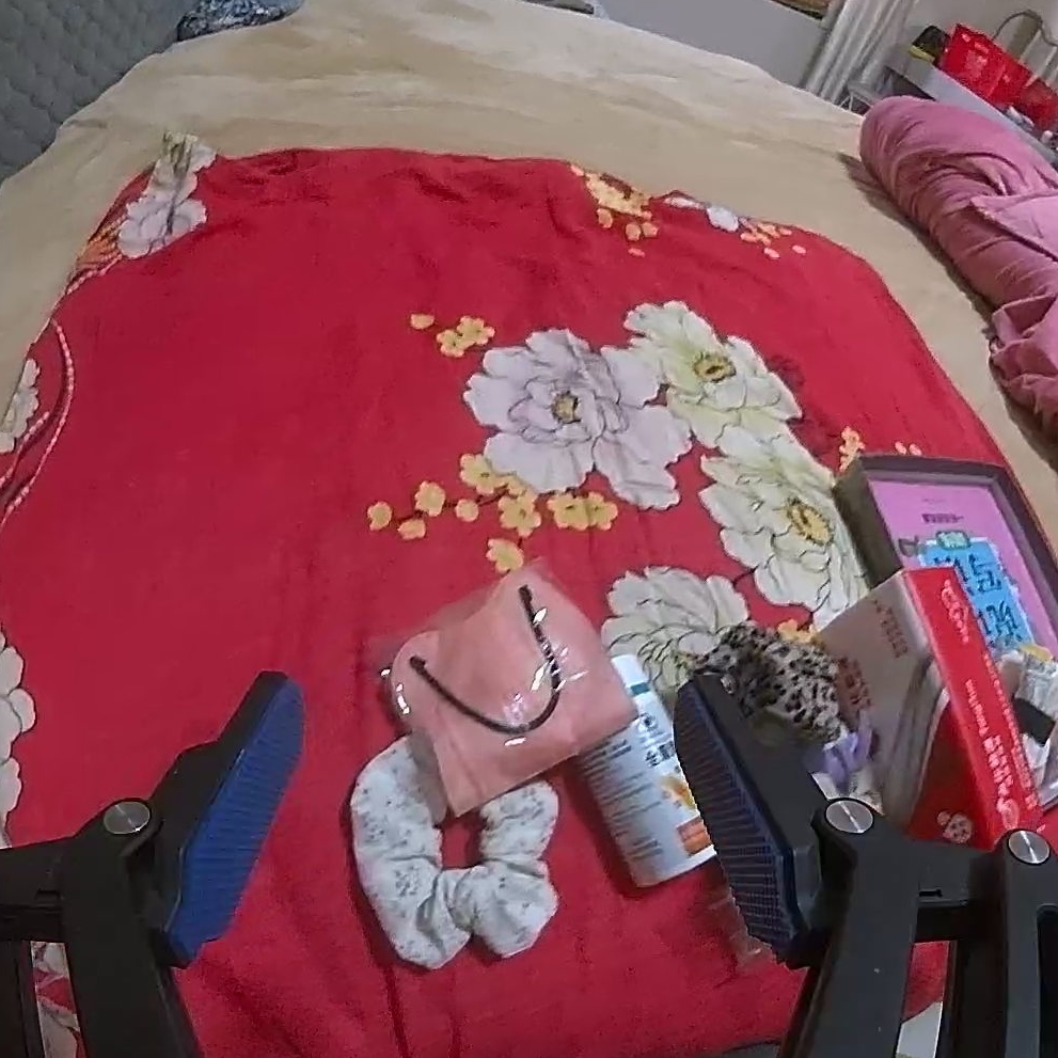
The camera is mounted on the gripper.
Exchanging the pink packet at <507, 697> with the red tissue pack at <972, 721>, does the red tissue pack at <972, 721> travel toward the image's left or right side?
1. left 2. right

1

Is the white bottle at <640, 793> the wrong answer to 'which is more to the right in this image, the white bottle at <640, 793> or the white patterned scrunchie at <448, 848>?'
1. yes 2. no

2

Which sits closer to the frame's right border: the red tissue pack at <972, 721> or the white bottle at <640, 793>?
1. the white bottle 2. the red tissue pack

2

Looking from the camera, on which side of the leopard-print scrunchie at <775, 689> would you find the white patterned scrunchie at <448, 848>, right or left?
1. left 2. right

1

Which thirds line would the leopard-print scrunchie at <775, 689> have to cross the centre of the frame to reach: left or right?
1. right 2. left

2

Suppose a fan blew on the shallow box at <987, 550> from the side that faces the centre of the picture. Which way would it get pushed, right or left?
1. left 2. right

2

